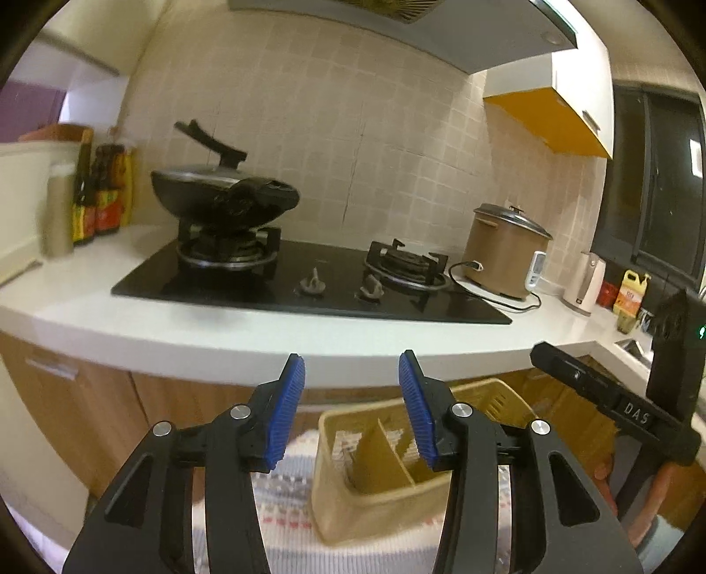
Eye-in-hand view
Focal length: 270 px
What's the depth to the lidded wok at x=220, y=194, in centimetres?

The lidded wok at x=220, y=194 appears at a camera distance of 35.3 centimetres.

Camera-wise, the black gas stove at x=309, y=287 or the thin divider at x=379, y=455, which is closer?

Weighing the black gas stove at x=309, y=287 against the thin divider at x=379, y=455 for camera distance, the nearer is the thin divider.

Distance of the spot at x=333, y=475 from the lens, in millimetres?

The spot at x=333, y=475 has a depth from the camera of 131 millimetres.

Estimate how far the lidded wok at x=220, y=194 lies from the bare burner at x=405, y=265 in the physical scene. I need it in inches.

In the real scene, the bare burner at x=405, y=265 and the lidded wok at x=220, y=194 are separated by 16.4 inches, point to point.

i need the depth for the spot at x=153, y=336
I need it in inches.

The estimated depth of the spot at x=153, y=336 from the camera is 9.1 inches.

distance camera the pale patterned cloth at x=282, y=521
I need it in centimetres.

The camera sees the pale patterned cloth at x=282, y=521 at a depth of 18.8 centimetres.

